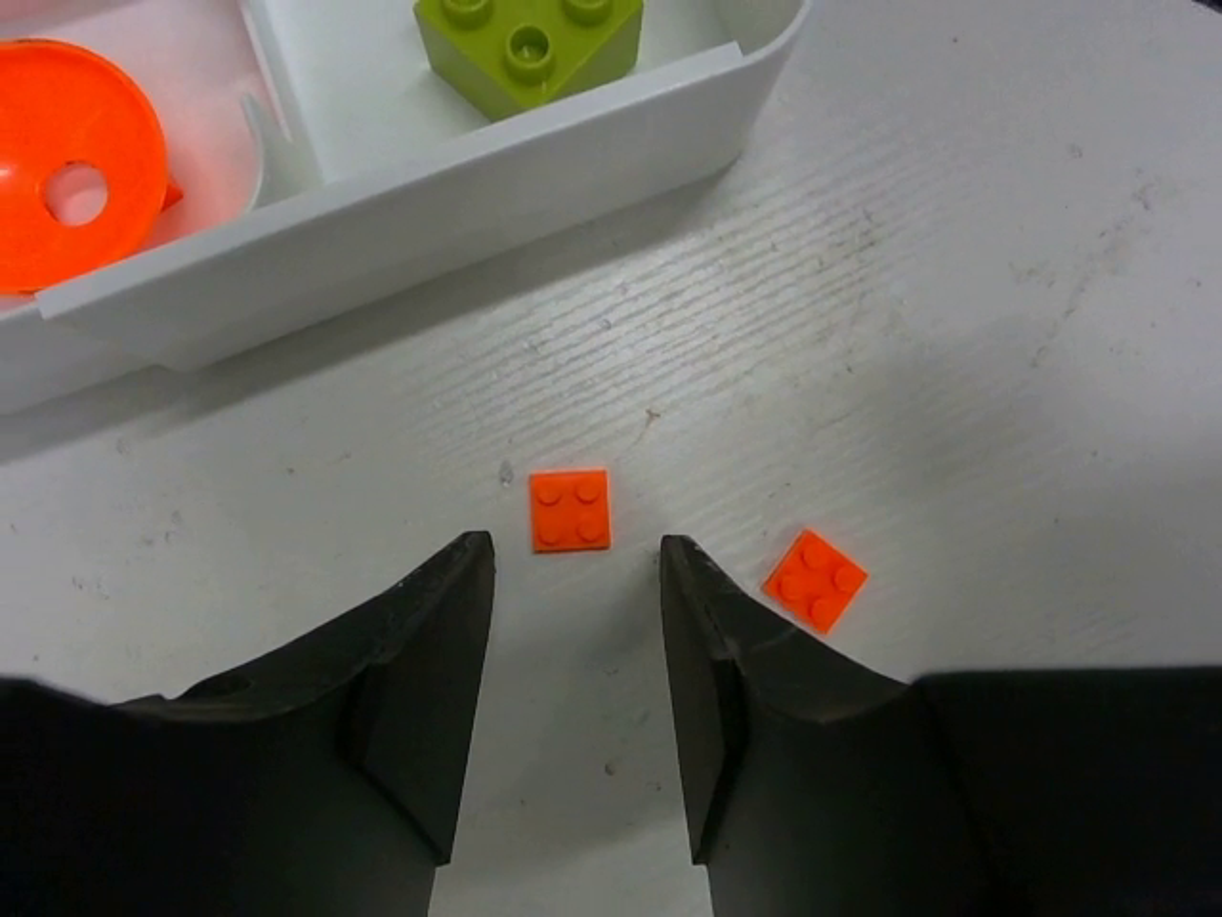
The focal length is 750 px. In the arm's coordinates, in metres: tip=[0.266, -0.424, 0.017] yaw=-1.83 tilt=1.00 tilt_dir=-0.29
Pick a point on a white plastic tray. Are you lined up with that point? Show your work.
White plastic tray: pixel (413, 170)
Where the gripper would land if lowered straight down: (585, 550)
Offset right in the picture ~ -0.026 m
Offset up in the picture ~ 0.058 m
Picture right, in the arm's axes = (cos(yaw), sin(yaw)) = (cos(-1.83), sin(-1.83)) = (-0.256, -0.967)
Picture up, in the arm's axes = (-sin(yaw), cos(yaw)) = (0.967, -0.256)
Move = offset right * picture right + offset up * picture up = -0.026 * (-0.256, -0.967) + 0.058 * (0.967, -0.256) = (0.063, 0.010) m
New position = tip + move = (0.266, -0.424) + (0.063, 0.010) = (0.329, -0.414) m
Distance to move = sqrt(0.063**2 + 0.010**2) = 0.064 m
Lined up (within 0.02 m)? 0.064 >= 0.02, so no
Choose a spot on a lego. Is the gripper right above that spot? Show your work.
Lego: pixel (516, 56)
Where the gripper would land if lowered straight down: (585, 550)
Offset right in the picture ~ -0.012 m
Offset up in the picture ~ 0.093 m
Picture right, in the arm's axes = (cos(yaw), sin(yaw)) = (cos(-1.83), sin(-1.83)) = (-0.256, -0.967)
Picture up, in the arm's axes = (-sin(yaw), cos(yaw)) = (0.967, -0.256)
Move = offset right * picture right + offset up * picture up = -0.012 * (-0.256, -0.967) + 0.093 * (0.967, -0.256) = (0.093, -0.012) m
New position = tip + move = (0.266, -0.424) + (0.093, -0.012) = (0.359, -0.436) m
Distance to move = sqrt(0.093**2 + (-0.012)**2) = 0.094 m
Lined up (within 0.02 m)? 0.094 >= 0.02, so no
